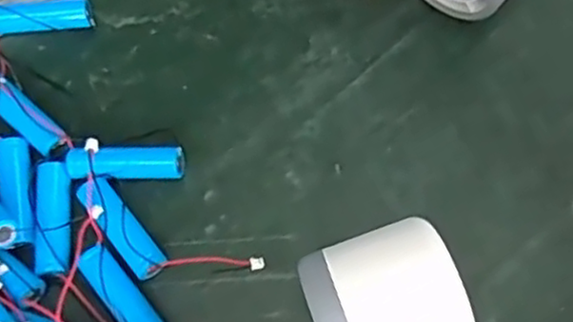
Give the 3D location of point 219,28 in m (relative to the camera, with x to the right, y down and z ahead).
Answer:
(-0.032, -0.066, 0.352)

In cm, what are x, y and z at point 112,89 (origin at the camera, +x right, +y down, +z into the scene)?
(-8.2, -3.4, 34.8)

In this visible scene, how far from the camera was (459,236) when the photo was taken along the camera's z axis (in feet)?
0.991

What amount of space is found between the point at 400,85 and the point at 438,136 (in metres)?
0.031

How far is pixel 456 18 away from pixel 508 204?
95mm

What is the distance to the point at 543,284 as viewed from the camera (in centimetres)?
29.0

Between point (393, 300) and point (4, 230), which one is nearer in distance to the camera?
point (393, 300)

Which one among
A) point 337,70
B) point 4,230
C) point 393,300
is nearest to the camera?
point 393,300

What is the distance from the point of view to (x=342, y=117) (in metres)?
0.330

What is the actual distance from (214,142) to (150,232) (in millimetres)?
51

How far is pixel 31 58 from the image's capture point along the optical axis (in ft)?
1.179

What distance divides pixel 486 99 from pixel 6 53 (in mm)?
235

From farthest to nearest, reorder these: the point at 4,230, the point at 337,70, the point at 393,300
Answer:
1. the point at 337,70
2. the point at 4,230
3. the point at 393,300

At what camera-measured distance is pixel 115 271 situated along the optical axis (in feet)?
1.016

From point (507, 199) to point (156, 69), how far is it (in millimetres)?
178

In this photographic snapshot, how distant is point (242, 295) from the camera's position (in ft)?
1.012

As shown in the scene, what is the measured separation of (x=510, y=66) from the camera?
0.324m

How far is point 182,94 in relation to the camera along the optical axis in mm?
343

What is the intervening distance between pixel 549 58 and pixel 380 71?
0.265ft

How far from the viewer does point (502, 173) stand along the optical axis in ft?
1.015

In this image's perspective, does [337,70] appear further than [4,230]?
Yes

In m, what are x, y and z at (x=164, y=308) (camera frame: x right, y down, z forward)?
(-0.052, 0.064, 0.310)
